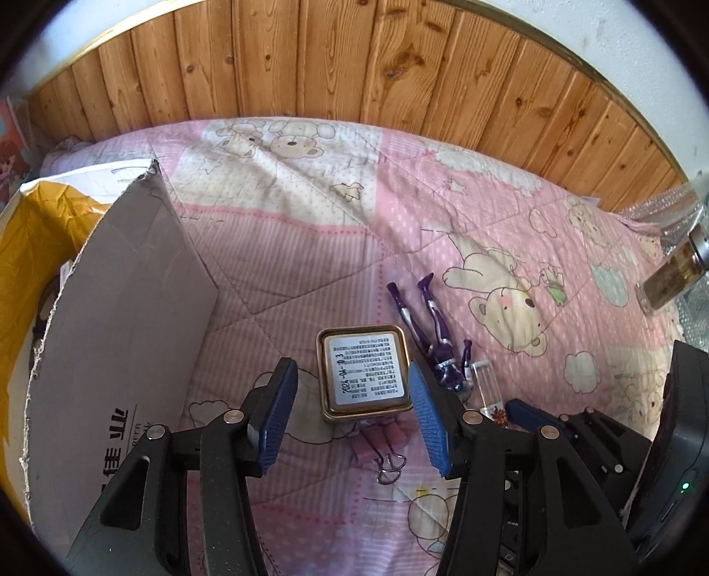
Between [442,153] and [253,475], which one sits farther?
[442,153]

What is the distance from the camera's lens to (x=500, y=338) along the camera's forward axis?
19.7cm

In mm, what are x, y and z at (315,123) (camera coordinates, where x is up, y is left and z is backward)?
(224, 46, -309)

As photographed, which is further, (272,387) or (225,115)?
(225,115)

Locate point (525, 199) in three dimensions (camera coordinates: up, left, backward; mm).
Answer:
(129, -239, -303)

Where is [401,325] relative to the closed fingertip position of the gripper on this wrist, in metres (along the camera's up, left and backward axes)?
(0.012, -0.037, -0.062)

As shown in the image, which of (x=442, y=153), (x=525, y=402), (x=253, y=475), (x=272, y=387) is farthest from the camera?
(x=442, y=153)

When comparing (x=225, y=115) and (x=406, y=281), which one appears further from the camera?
(x=225, y=115)

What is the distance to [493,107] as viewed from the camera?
0.277 metres

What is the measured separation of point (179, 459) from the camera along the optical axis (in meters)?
0.060

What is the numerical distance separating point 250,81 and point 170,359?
36.3 cm

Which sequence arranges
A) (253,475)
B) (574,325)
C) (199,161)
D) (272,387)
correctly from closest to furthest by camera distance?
(253,475) < (272,387) < (574,325) < (199,161)

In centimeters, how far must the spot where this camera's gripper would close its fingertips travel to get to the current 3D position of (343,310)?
6.9

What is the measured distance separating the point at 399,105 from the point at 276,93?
17.0 cm

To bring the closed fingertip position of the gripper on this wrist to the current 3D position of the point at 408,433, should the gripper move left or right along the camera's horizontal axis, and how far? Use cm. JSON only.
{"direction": "right", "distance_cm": 3.7}

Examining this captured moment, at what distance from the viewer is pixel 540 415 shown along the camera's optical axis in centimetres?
13.9

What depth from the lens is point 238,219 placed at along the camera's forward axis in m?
0.227

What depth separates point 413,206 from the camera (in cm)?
25.4

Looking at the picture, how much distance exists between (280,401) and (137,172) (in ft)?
0.381

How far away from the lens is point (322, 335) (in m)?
0.138

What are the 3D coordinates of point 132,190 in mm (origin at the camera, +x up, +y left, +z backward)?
(42, 90, -80)

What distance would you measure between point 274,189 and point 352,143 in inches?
4.93

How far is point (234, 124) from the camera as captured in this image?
1.003 ft

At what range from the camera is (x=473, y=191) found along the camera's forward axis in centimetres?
28.8

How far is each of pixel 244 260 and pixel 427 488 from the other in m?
0.214

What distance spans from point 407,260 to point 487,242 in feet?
0.318

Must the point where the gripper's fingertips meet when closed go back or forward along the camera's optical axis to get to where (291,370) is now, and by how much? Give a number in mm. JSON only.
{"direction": "back", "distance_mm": 20}
